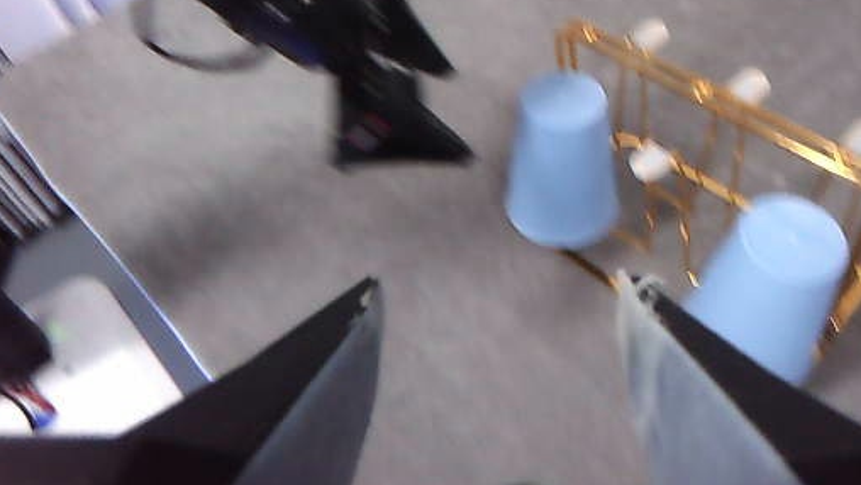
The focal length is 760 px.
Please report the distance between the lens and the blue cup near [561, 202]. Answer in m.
0.507 m

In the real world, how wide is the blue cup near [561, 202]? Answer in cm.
6.8 cm

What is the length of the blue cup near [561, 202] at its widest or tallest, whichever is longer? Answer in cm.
12.3 cm

